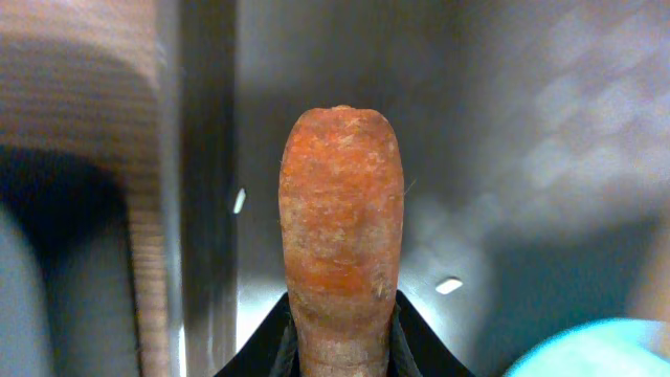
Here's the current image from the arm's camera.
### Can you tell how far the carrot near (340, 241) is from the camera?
approx. 6.9 centimeters

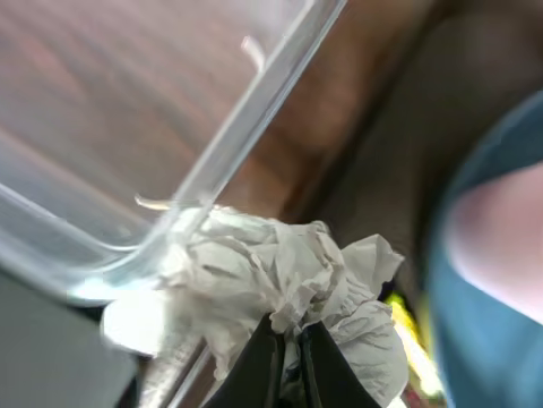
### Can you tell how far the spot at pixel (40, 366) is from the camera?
approx. 18.2 centimeters

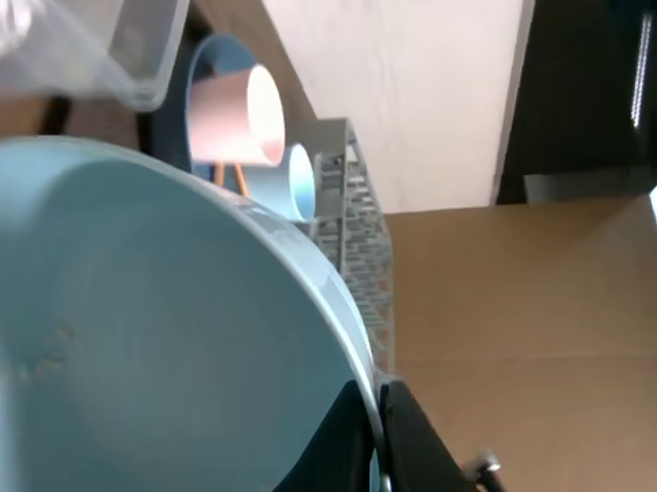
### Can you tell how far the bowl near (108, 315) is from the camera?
approx. 12.8 centimeters

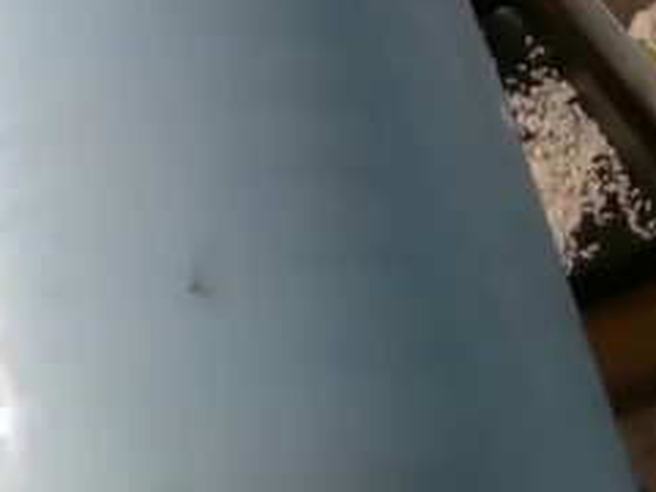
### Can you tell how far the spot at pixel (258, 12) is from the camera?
approx. 7.5 centimeters

